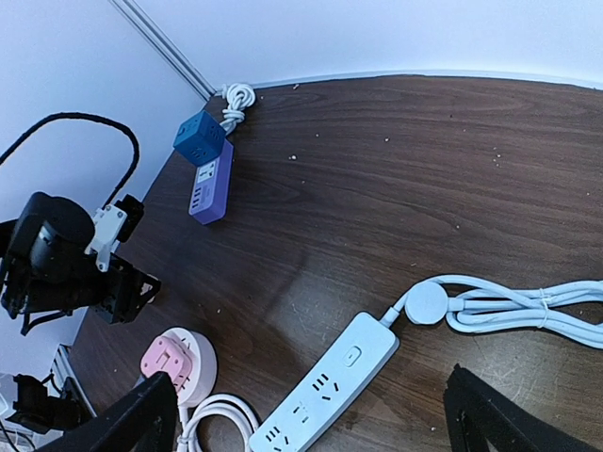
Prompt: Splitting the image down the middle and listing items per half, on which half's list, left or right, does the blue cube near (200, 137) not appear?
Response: right

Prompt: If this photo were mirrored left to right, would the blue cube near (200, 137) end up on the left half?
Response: no

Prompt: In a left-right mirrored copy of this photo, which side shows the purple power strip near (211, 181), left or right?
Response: right

